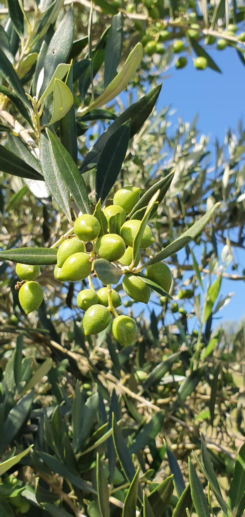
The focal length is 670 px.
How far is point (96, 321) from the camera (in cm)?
35.4
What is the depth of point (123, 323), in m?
0.373
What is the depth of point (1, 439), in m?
0.549
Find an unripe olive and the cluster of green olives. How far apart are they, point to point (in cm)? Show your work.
Unripe olive: pixel (132, 231), depth ≈ 35.9 cm
Cluster of green olives: pixel (84, 267), depth ≈ 35.0 cm
Offset in the image plane ≈ 3.2 cm
Depth offset = 35.9 - 35.0 = 0.9 cm
Total distance = sqrt(offset in the image plane^2 + depth offset^2) = sqrt(3.2^2 + 0.9^2) = 3.3 cm
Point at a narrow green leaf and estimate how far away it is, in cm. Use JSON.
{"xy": [69, 124], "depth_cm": 41.9}
